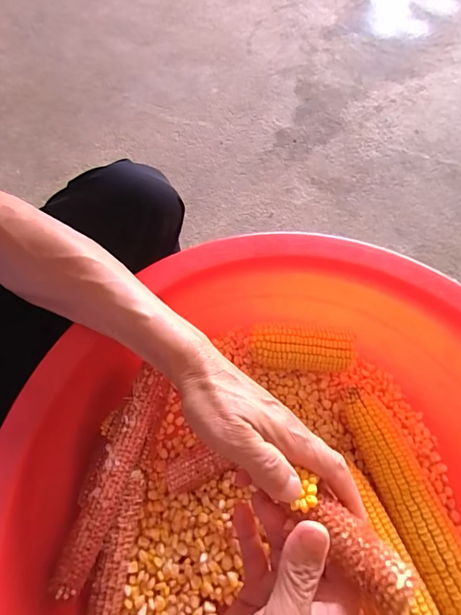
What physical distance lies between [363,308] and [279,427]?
0.231 meters

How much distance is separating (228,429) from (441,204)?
3.125 ft

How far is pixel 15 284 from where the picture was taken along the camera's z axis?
315 mm

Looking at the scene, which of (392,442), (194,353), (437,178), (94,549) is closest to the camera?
(194,353)

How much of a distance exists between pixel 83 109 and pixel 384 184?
0.831m

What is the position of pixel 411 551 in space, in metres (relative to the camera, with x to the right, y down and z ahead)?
(0.168, 0.226, 0.400)

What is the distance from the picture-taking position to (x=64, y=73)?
98.7 cm

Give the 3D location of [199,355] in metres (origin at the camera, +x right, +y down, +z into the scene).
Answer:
(-0.025, 0.036, 0.298)

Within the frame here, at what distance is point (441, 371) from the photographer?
45.6cm

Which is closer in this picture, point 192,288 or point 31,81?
point 192,288

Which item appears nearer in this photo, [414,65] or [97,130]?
[97,130]

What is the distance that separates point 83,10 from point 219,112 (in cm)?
55.5

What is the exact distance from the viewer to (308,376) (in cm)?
49.0

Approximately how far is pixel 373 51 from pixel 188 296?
1187mm

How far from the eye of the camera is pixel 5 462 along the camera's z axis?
31.0 cm

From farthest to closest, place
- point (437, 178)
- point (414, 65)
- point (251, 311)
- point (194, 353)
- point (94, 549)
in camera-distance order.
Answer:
point (414, 65), point (437, 178), point (251, 311), point (94, 549), point (194, 353)

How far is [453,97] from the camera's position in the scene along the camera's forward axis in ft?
3.620

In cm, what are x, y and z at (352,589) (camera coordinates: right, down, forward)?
(7.8, 18.3, 27.9)

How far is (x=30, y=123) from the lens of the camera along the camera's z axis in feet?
3.036

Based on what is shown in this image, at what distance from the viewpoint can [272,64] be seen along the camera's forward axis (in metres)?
1.096

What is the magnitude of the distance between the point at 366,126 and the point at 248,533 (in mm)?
1056

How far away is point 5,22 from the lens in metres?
1.007

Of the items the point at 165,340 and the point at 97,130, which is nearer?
the point at 165,340
